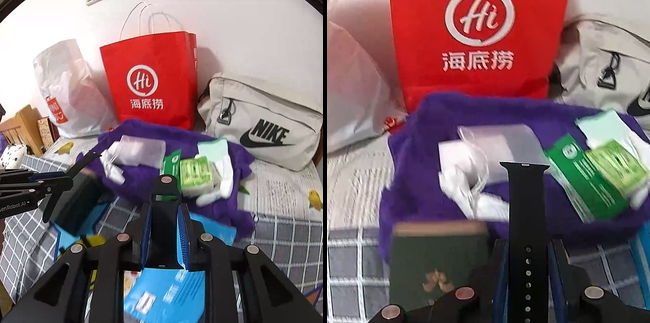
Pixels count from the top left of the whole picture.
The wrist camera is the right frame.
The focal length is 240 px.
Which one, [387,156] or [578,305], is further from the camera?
[387,156]

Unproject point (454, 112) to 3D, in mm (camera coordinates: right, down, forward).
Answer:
(-49, -70, 340)

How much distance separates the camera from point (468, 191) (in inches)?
9.26

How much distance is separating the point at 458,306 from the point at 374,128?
0.306 m

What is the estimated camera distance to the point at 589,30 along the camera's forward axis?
32.1cm

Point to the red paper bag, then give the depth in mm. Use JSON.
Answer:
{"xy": [484, 13], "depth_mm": 264}

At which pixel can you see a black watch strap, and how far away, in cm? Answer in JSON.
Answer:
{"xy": [526, 211], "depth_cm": 12.9}

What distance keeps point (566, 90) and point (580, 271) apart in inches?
14.53

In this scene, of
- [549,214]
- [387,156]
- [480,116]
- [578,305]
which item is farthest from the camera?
[480,116]

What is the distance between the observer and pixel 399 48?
0.287 metres

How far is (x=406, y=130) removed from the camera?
28.7 centimetres

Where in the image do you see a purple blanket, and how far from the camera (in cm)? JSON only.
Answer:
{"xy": [437, 132], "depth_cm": 31.0}

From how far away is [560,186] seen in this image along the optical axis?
276 millimetres

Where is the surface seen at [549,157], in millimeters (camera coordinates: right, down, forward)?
(78, -5, 305)

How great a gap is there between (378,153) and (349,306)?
202 millimetres

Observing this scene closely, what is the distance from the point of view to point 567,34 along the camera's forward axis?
35.6cm

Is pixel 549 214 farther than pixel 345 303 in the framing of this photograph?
Yes

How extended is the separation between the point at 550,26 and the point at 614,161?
19.8cm

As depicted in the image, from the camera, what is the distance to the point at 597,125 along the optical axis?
333 mm

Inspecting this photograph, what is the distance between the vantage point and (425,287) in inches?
5.82
